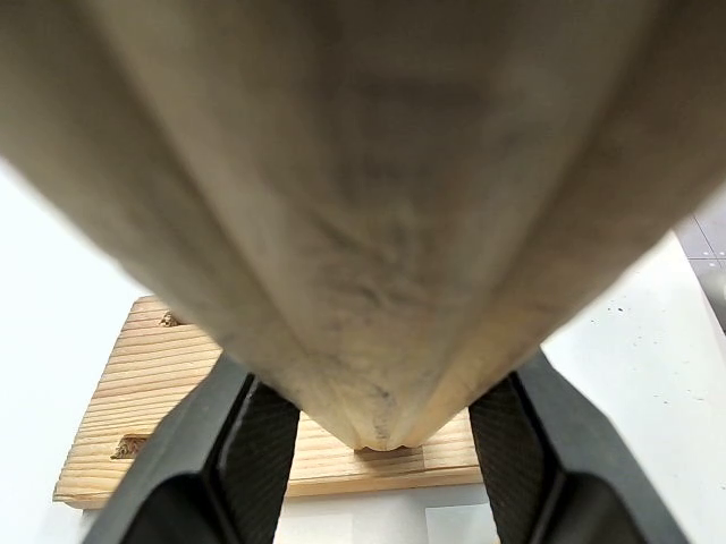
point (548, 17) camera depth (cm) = 3
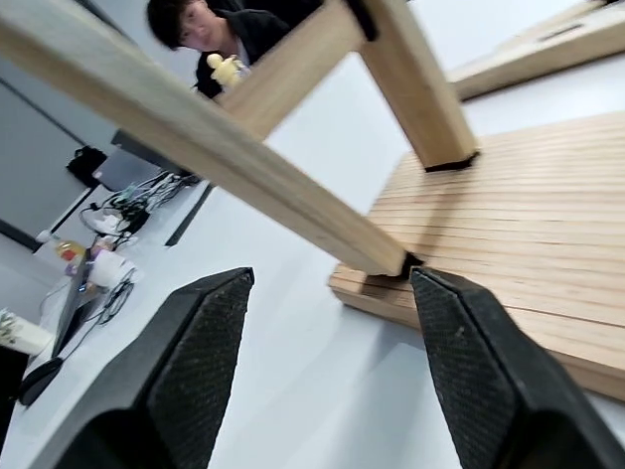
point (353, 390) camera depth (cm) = 17
